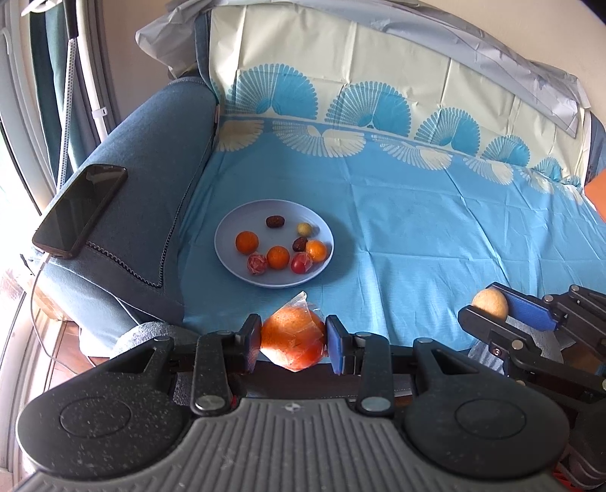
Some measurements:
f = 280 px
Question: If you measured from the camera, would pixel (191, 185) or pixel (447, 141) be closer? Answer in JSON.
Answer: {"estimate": "pixel (191, 185)"}

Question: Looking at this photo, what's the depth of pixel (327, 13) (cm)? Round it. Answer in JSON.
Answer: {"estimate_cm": 55}

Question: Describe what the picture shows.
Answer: A black gripper holds an orange fruit in clear plastic in front of a sofa covered with a blue and cream patterned cloth, where a plate of small fruits sits, with a phone on the armrest and another robotic arm holding a round tan object at the right.

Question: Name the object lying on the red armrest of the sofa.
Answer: A phone, but the armrest is blue.

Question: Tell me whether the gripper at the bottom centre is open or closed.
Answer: It is closed around a plastic-wrapped orange fruit.

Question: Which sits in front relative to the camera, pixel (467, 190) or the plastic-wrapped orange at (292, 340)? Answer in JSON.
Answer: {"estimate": "plastic-wrapped orange at (292, 340)"}

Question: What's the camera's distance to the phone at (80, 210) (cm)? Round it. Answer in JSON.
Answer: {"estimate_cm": 27}

